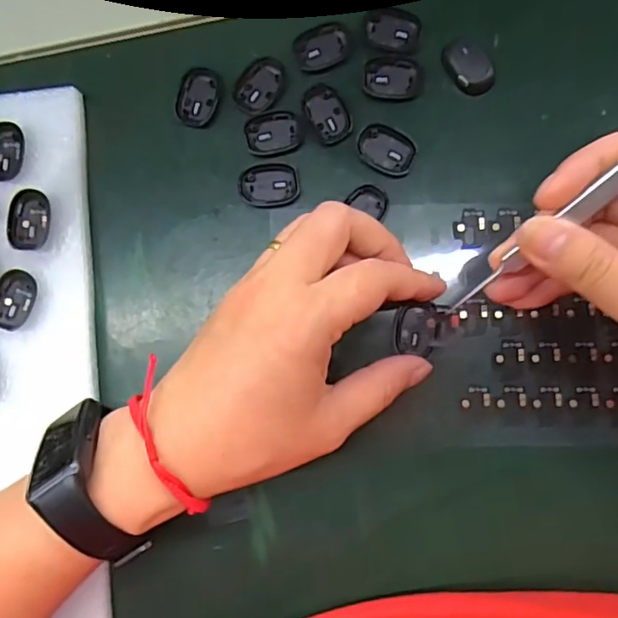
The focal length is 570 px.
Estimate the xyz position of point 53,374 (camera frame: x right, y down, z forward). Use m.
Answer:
(-0.118, 0.030, 0.263)

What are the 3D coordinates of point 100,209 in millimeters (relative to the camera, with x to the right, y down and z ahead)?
(-101, -48, 275)

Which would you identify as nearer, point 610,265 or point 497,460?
point 610,265

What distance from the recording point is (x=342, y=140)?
0.269 meters

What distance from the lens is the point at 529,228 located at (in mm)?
207

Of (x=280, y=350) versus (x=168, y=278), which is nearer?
(x=280, y=350)

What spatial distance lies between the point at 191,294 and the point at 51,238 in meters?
0.070

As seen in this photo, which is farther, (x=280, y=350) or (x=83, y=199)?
(x=83, y=199)

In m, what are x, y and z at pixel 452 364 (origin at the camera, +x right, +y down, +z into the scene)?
(0.066, 0.026, 0.260)

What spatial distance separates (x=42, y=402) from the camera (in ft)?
0.862

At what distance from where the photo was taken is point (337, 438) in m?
0.223

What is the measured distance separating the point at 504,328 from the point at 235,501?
0.484 ft

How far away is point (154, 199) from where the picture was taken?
0.275 meters

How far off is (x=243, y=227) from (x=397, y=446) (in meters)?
0.125

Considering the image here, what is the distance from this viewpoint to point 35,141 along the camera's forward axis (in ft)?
0.879

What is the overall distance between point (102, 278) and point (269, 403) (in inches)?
4.82

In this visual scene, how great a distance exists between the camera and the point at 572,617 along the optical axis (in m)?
0.206

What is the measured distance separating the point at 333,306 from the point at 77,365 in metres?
0.131

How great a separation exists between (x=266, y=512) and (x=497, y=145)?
200 mm

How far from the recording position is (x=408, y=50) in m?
0.268

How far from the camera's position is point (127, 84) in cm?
27.4
